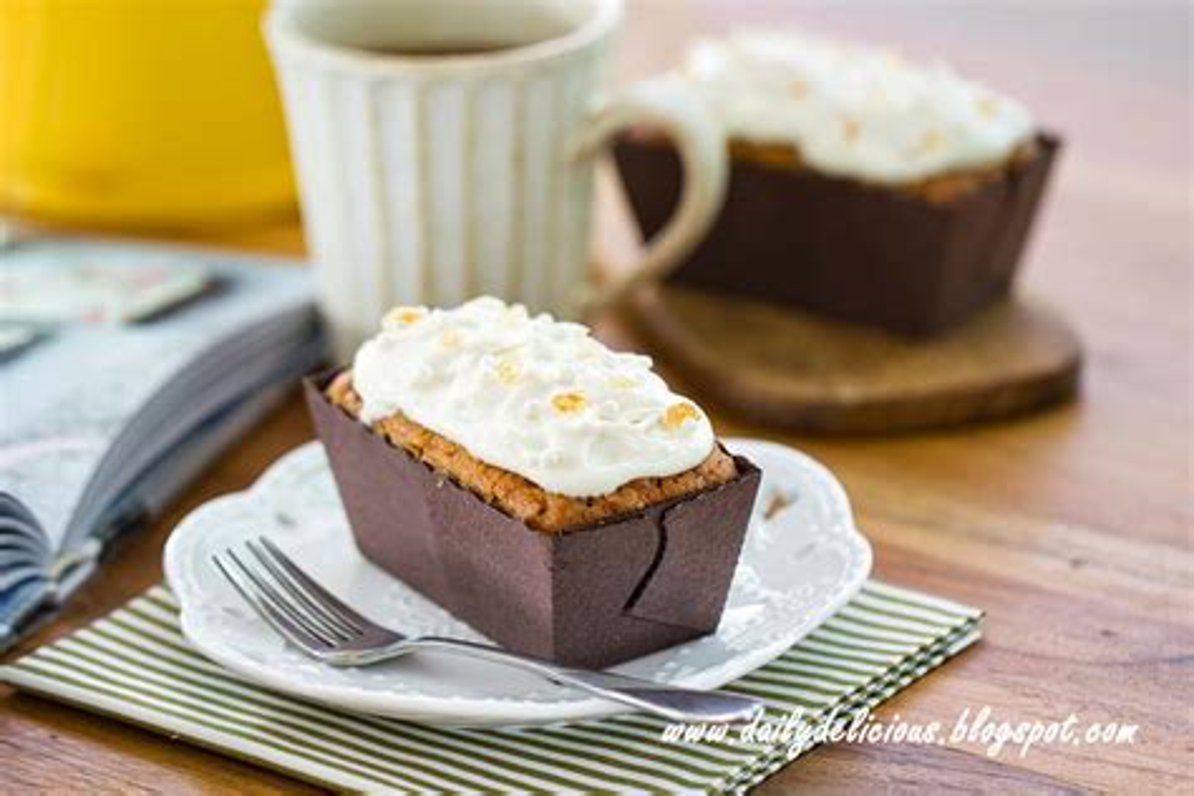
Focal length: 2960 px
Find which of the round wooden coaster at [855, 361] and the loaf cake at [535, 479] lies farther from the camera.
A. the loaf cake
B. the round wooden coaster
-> B
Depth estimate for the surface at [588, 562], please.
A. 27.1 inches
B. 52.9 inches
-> A
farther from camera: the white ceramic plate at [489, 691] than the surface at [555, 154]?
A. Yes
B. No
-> B
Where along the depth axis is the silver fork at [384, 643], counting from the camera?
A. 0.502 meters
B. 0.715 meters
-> B
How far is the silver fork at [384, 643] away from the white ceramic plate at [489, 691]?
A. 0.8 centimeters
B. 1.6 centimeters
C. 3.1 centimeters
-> C
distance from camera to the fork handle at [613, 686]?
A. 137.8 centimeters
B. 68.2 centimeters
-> B
